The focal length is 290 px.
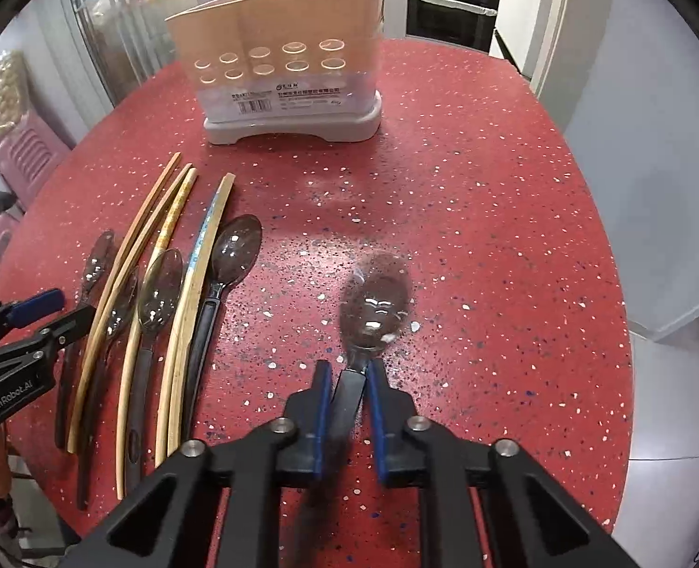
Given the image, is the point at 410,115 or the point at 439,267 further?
the point at 410,115

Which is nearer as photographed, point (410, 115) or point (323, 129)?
point (323, 129)

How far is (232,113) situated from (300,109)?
5.8 centimetres

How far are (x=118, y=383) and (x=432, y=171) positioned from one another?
0.248m

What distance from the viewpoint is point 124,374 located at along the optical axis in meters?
0.122

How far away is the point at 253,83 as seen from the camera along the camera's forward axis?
16.8cm

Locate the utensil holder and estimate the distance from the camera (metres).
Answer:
[289,78], 0.163 metres

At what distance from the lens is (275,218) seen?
6.84 inches

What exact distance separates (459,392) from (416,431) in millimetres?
59

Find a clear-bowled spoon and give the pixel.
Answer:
(376, 305)

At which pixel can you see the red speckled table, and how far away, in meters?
(497, 257), 0.156 meters

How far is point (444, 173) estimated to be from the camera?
7.53 inches

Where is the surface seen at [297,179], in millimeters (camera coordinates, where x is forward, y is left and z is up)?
(191, 36, 72)

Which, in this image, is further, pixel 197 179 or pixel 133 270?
pixel 197 179

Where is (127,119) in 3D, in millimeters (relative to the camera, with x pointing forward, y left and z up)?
(306, 353, 269)

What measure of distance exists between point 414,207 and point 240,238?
0.107 m

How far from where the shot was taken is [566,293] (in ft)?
0.471

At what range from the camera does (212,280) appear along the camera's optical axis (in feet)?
0.496

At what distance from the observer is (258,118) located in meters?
0.197

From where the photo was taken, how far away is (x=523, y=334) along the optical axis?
0.134 metres
